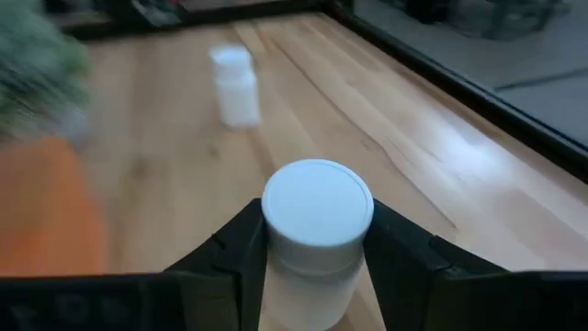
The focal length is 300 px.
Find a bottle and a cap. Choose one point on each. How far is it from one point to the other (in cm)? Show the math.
Bottle: at (235, 81), depth ~ 28.1 cm
Cap: at (317, 200), depth ~ 9.4 cm
Gap in the image plane ~ 10.8 cm
Depth gap = 28.1 - 9.4 = 18.7 cm
Total distance = sqrt(gap in the image plane**2 + depth gap**2) = sqrt(10.8**2 + 18.7**2) = 21.6 cm
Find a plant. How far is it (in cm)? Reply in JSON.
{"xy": [43, 62], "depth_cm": 21.6}
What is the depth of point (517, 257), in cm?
19.5
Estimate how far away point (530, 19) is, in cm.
293.7
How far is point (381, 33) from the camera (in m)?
0.47
